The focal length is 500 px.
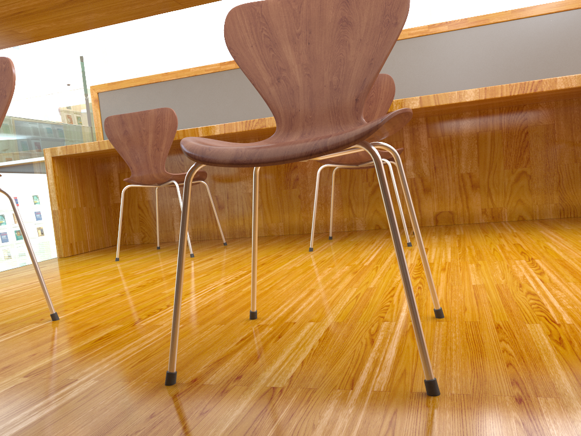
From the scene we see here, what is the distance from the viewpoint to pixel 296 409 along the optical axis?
0.67m

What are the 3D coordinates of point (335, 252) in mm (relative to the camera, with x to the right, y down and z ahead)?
(178, 140, 2016)

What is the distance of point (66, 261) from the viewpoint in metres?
2.61

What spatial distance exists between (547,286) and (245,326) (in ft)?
2.34

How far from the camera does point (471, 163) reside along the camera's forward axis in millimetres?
2519

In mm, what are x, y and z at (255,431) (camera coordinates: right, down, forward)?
(-44, 265, 626)

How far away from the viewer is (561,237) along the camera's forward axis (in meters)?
1.86

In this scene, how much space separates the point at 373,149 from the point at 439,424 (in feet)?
1.19

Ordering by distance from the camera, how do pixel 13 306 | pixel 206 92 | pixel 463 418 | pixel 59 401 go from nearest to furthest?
pixel 463 418 < pixel 59 401 < pixel 13 306 < pixel 206 92

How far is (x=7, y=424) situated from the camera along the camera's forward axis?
71 centimetres

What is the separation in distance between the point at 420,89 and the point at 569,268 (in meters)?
1.49

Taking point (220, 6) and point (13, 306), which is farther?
point (220, 6)

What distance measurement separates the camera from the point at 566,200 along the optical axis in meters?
2.41

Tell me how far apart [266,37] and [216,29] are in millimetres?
10325

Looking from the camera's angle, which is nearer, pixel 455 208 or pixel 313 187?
pixel 455 208

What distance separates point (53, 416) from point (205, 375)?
23 centimetres

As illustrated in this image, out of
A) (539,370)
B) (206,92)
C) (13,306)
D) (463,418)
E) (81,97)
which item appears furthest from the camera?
(81,97)

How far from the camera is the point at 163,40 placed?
10.9m

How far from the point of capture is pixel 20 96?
10401mm

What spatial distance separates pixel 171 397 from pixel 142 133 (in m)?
1.76

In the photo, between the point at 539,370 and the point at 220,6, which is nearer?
the point at 539,370

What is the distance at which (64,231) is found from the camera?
280 cm

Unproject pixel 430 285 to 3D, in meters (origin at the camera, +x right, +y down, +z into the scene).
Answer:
(0.28, 0.13, 1.01)
